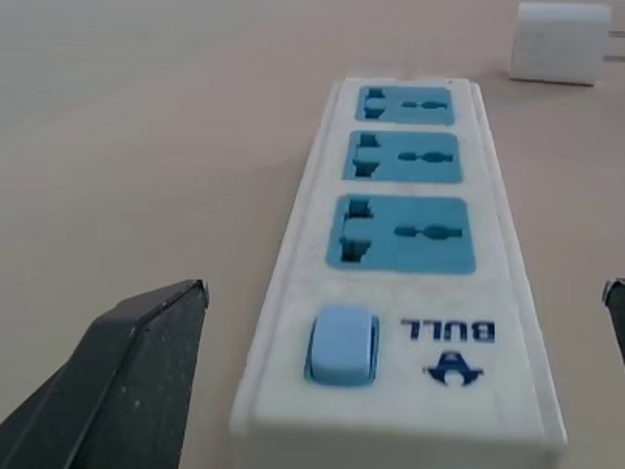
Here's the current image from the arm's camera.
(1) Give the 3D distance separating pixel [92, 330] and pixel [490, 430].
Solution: Approx. 2.4 inches
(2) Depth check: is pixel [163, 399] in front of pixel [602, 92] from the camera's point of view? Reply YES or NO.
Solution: YES
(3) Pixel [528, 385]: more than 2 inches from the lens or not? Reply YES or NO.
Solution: YES
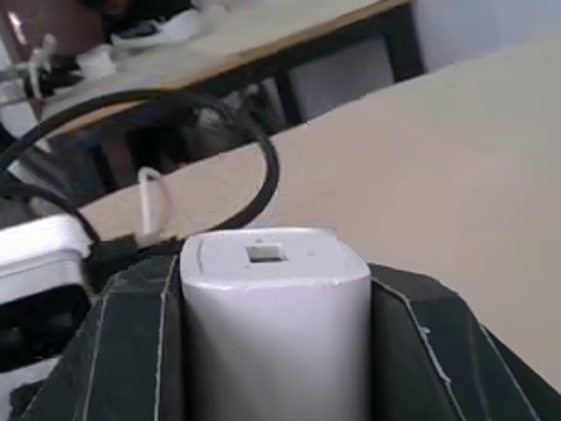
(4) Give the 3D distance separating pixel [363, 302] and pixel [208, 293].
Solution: Approx. 0.7 inches
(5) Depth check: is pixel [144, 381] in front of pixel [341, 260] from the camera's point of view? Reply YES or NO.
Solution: YES
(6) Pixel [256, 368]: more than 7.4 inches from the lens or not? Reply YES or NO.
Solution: NO
